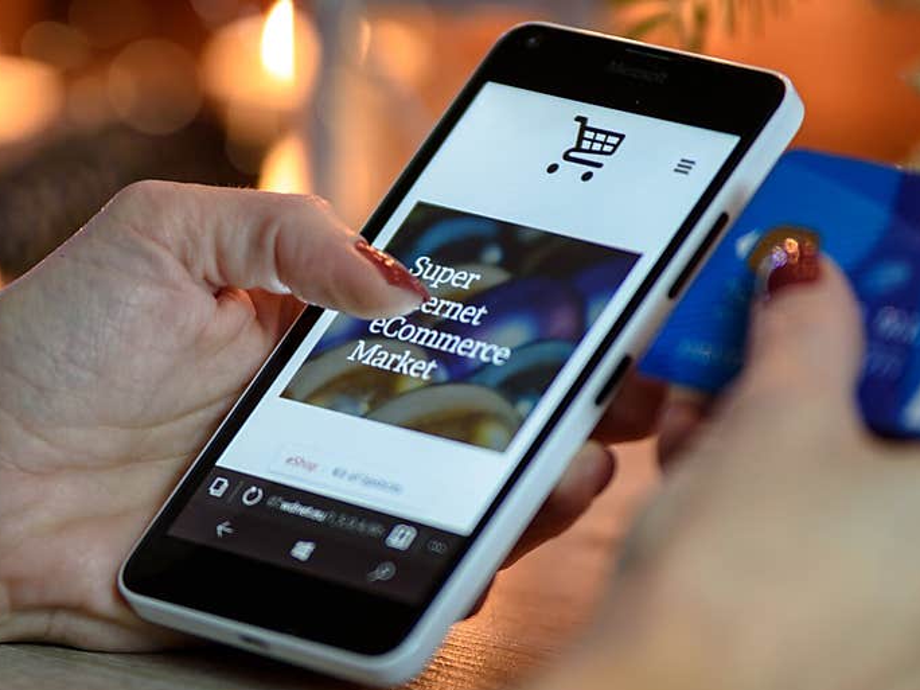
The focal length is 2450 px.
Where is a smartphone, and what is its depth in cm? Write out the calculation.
Location: (470, 369)
Edges: (227, 643), (701, 57)
Apparent size = sqrt((701 - 227)^2 + (643 - 57)^2) = 754 px
True size ≈ 14.0 cm
Distance from the camera = focal length * true size / apparent size = 2450 * 14.0 / 754 = 45.5 cm
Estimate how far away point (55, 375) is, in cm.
47.2
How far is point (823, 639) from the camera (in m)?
0.365
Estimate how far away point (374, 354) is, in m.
0.463
